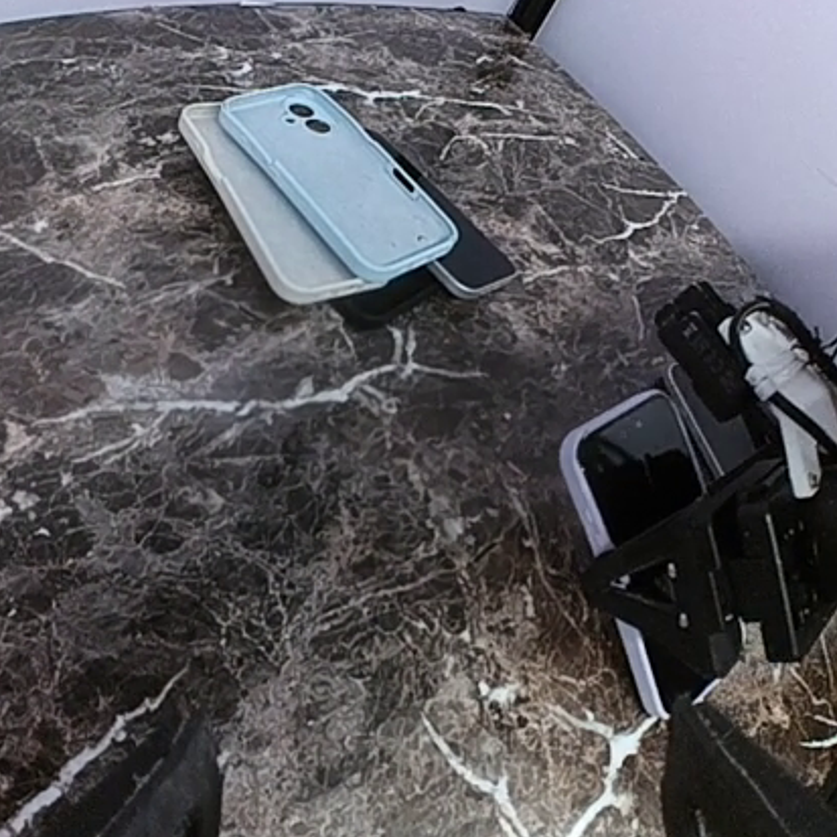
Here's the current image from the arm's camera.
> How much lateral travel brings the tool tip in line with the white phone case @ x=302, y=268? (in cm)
left 6.6
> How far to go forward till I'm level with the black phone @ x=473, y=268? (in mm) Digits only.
331
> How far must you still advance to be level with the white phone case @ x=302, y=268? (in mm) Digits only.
272
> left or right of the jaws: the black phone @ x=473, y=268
right
